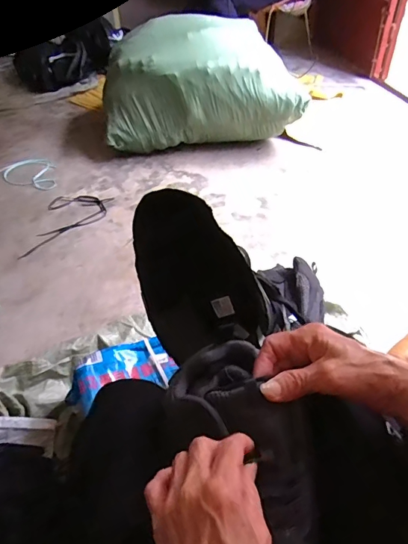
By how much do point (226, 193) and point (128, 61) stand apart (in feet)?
1.909

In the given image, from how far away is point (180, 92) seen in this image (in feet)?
4.946

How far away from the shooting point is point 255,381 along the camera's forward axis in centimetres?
35.4

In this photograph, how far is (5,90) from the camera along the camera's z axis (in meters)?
2.245

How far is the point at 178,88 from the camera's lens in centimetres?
150.0

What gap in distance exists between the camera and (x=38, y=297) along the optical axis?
1.194m

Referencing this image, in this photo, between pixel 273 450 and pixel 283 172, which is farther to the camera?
pixel 283 172

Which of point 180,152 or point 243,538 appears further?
point 180,152

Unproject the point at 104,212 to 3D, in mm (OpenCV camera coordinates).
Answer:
(-334, -200, 1413)

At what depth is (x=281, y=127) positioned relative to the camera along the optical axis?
159.7 cm

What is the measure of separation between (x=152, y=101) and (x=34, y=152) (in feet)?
1.953

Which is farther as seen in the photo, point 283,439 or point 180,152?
point 180,152

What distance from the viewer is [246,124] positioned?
160.0 cm

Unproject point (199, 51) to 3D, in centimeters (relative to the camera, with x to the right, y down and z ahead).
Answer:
(-1.5, -78.9, 149.8)

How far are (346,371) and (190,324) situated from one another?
0.267m

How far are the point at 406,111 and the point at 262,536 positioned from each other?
2.166 m

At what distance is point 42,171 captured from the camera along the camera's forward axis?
1631mm

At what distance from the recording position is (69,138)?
1.856 m

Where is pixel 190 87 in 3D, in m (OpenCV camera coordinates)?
(-0.049, -0.655, 1.486)

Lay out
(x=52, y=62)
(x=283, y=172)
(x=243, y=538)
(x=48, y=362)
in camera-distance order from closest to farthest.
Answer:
(x=243, y=538)
(x=48, y=362)
(x=283, y=172)
(x=52, y=62)

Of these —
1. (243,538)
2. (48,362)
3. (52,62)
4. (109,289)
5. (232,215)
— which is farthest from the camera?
(52,62)

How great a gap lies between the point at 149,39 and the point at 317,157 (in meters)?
0.766

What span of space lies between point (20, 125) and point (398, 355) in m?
1.970
